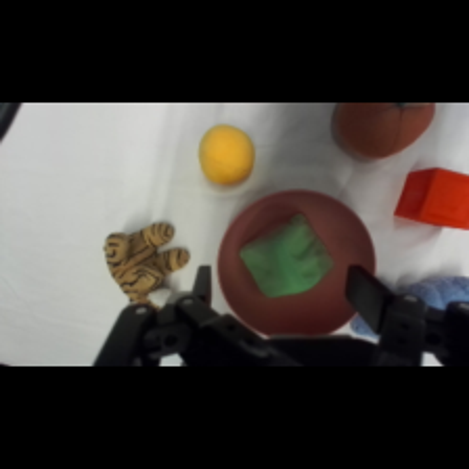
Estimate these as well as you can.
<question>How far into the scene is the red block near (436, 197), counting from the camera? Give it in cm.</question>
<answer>28.0</answer>
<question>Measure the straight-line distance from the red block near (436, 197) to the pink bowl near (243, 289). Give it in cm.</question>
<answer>24.4</answer>
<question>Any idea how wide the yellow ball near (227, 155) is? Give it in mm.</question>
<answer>61</answer>
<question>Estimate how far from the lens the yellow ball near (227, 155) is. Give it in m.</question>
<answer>0.273</answer>
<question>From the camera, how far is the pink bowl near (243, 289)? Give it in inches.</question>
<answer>12.8</answer>
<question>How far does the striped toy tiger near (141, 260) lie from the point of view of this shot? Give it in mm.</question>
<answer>323</answer>
